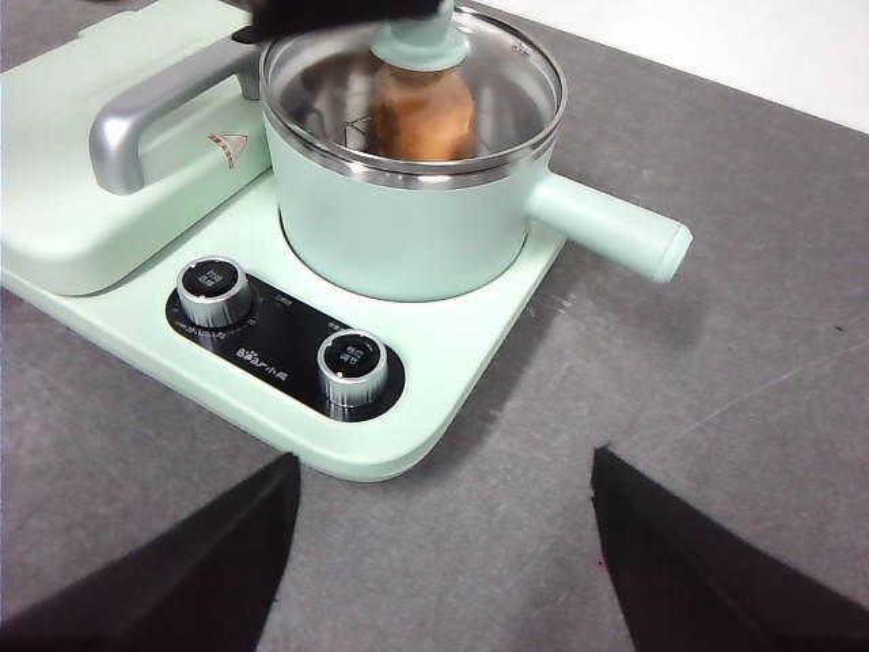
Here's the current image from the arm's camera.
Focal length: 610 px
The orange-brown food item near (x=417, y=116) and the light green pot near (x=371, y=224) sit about 0.06 meters from each other.
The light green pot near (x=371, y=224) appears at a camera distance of 0.30 meters.
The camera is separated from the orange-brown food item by 0.31 meters.
